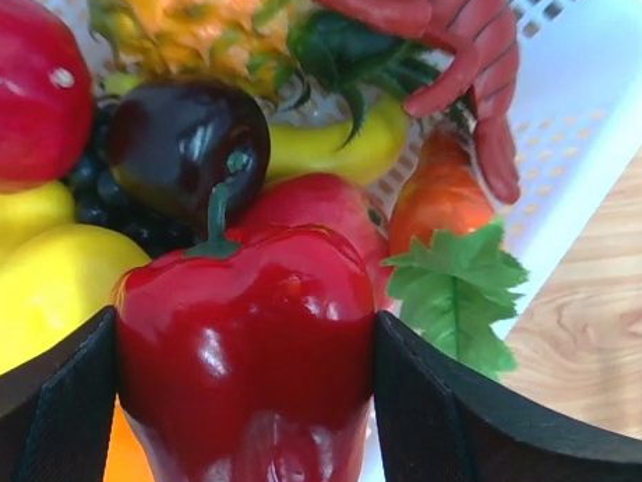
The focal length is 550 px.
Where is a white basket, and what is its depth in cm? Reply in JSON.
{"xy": [606, 42], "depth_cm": 23.4}
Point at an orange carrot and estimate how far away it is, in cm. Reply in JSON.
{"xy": [438, 196], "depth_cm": 21.2}
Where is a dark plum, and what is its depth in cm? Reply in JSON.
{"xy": [187, 147], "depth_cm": 19.8}
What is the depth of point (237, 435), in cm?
12.8
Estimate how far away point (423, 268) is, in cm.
18.9
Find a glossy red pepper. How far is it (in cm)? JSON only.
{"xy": [250, 377], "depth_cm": 12.6}
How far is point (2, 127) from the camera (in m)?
0.184
